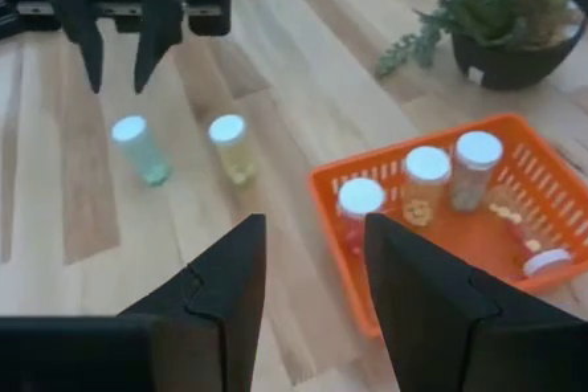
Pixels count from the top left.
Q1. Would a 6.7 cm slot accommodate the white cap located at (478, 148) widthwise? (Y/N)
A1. Y

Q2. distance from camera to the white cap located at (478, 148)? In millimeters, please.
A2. 267

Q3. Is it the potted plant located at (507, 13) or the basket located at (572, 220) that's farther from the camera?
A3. potted plant

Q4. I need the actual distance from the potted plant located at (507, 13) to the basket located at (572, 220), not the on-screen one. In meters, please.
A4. 0.159

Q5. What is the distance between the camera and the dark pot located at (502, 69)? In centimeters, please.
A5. 35.0

